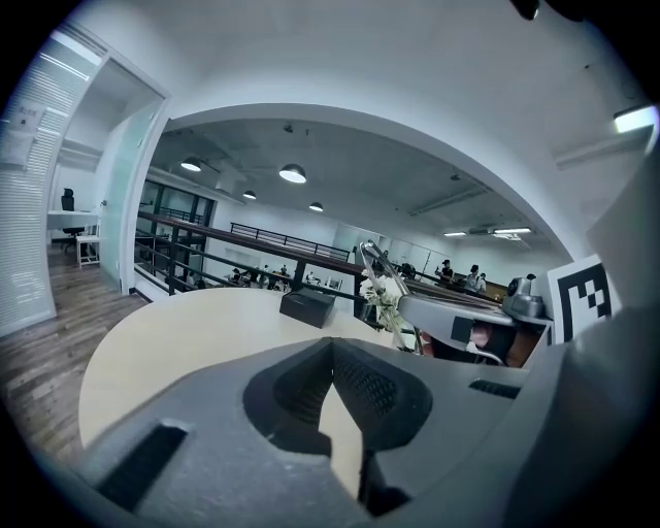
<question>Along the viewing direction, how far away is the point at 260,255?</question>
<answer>620.4 centimetres</answer>
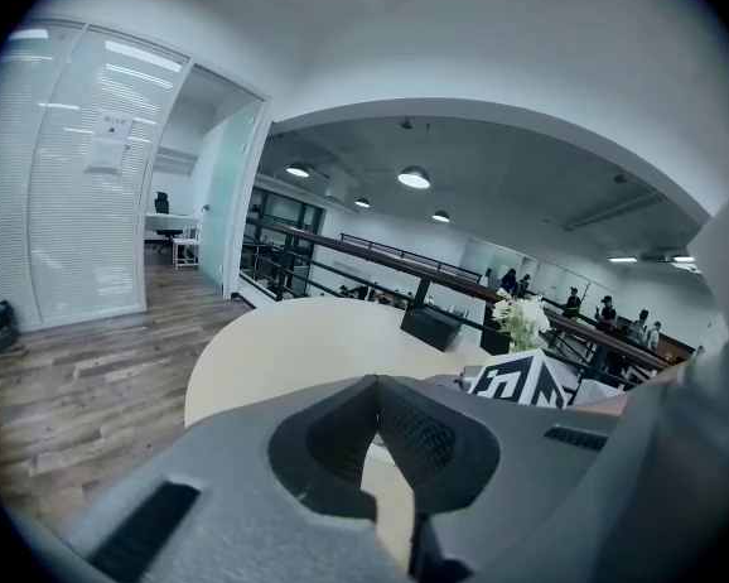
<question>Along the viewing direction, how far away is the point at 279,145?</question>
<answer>390.4 centimetres</answer>
